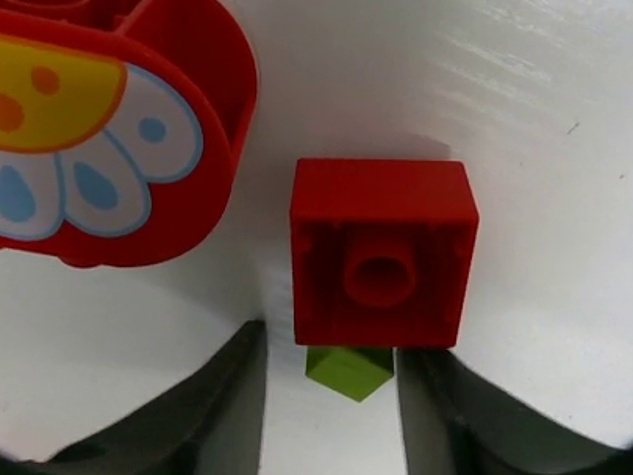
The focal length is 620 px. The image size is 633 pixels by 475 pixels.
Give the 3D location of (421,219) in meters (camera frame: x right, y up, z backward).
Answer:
(0.017, 0.003, -0.102)

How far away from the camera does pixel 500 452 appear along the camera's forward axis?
0.069 m

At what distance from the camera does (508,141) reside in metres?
0.117

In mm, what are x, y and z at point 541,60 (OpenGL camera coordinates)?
(40, 31, -107)

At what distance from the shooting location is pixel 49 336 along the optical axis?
154 mm

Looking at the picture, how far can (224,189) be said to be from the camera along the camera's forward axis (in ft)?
0.292

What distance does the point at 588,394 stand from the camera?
160 mm

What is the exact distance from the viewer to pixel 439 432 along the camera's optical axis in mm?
85

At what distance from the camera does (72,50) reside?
0.078 metres

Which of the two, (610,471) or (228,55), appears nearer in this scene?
(610,471)

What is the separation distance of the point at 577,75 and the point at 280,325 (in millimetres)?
85

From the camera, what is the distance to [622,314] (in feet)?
0.467

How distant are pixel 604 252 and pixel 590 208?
0.043 feet

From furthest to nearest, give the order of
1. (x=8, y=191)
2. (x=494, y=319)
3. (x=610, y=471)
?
(x=494, y=319)
(x=8, y=191)
(x=610, y=471)

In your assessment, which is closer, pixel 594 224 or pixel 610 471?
pixel 610 471

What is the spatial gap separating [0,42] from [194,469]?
0.186 ft

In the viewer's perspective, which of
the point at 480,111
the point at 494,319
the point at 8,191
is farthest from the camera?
the point at 494,319

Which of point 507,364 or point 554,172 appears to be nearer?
point 554,172

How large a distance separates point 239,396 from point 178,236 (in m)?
0.029

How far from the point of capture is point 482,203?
125 millimetres

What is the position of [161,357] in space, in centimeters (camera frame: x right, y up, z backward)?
(-3.9, -3.0, -15.7)

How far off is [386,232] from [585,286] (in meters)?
0.059

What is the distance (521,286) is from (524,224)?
0.058 ft
